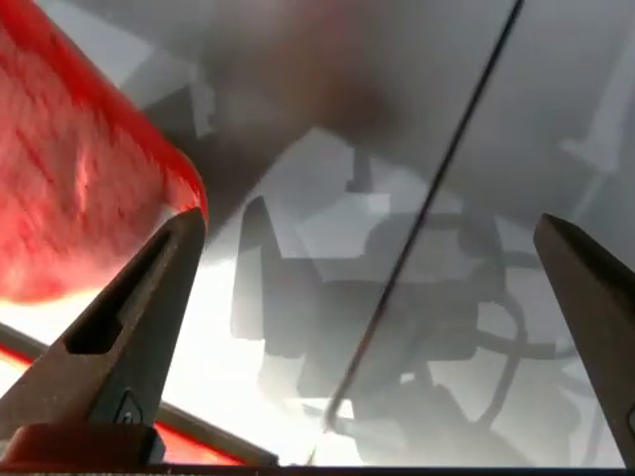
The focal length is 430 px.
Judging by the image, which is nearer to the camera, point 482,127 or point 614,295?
point 614,295

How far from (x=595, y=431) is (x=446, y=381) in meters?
0.06

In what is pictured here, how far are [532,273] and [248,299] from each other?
120 millimetres

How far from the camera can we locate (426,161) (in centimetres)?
18.8

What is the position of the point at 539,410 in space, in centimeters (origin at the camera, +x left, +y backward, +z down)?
(-8.9, -16.7, 6.9)

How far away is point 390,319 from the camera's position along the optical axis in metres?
0.17

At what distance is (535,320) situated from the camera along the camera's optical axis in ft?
0.57

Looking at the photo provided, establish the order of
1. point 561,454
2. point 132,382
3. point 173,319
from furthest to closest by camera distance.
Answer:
point 561,454 → point 173,319 → point 132,382

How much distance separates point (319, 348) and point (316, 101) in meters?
0.11

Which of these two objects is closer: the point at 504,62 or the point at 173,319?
the point at 173,319

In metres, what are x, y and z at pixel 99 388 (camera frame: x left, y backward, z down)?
(0.034, -0.069, 0.024)

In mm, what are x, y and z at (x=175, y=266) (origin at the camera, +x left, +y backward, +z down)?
(33, -103, 7)

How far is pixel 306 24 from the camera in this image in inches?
7.91

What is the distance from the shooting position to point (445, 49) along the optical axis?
0.650 feet

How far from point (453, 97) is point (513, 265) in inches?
3.16

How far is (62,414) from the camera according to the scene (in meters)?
0.07

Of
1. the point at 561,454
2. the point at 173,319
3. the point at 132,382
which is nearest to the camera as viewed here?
the point at 132,382

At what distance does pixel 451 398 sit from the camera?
0.554 feet

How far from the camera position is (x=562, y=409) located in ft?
0.55

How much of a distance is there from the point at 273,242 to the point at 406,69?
100mm

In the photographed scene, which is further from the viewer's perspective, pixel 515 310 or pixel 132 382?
pixel 515 310

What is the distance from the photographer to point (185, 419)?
17.1cm

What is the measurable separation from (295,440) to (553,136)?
17.2 centimetres
